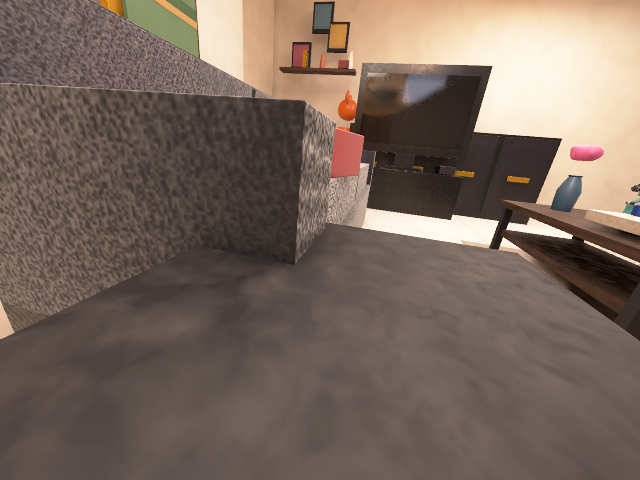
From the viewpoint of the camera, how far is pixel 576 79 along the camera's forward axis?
3216 millimetres

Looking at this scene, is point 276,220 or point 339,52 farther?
point 339,52

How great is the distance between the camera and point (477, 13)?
3.25 m

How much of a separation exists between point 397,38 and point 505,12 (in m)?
1.37

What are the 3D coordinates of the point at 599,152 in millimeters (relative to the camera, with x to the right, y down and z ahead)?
(1661, -520, 1420)

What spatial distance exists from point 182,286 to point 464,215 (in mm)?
3729

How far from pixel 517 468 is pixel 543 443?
2.7 centimetres

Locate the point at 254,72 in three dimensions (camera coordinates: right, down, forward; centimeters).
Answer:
(-98.2, -251.2, 358.4)

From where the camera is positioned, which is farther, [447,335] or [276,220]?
[276,220]

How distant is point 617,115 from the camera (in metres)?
3.23

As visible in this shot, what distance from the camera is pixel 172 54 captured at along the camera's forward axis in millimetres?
868

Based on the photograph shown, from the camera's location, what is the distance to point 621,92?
10.338 feet

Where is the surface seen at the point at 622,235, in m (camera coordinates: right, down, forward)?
(1.340, -0.020, 1.059)

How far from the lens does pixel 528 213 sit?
152.8 centimetres

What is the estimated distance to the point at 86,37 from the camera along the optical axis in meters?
0.62

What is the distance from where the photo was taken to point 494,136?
290.5 centimetres

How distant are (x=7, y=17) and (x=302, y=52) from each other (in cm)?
395.0

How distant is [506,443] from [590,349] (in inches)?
5.93

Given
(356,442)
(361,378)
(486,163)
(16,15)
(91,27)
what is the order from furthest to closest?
1. (486,163)
2. (91,27)
3. (16,15)
4. (361,378)
5. (356,442)

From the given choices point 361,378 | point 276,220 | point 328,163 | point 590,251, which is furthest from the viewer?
point 590,251

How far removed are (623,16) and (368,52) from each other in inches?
121.21

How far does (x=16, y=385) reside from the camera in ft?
0.43

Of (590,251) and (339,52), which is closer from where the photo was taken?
(590,251)
